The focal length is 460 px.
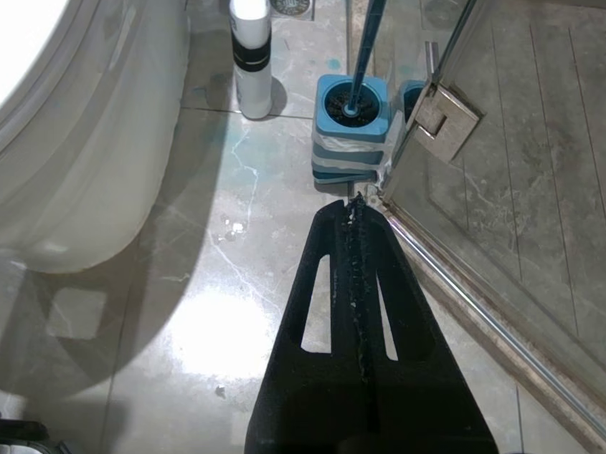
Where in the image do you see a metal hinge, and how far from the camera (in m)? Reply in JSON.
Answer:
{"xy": [441, 120], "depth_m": 0.500}

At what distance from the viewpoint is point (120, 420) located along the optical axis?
636 millimetres

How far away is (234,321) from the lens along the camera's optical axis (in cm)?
69.3

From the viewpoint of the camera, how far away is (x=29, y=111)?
340 millimetres

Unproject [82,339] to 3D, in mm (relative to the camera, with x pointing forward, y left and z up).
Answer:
(674, 330, -167)

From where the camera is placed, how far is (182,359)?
0.671 m

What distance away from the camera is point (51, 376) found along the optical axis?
654 millimetres

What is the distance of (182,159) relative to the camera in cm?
78.8

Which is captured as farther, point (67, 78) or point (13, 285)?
point (13, 285)

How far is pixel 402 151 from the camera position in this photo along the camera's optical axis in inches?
23.33

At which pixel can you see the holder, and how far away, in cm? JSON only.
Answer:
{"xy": [350, 134], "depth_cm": 63.2}

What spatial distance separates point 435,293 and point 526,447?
24.7 centimetres

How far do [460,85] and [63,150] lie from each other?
1.292 ft

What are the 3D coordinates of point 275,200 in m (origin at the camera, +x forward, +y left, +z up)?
(0.767, 0.049, 0.046)

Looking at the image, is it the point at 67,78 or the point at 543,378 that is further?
the point at 543,378

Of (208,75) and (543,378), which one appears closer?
(543,378)

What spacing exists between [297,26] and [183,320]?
1.956ft

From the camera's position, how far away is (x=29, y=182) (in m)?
0.396

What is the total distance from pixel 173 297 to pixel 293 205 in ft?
0.786
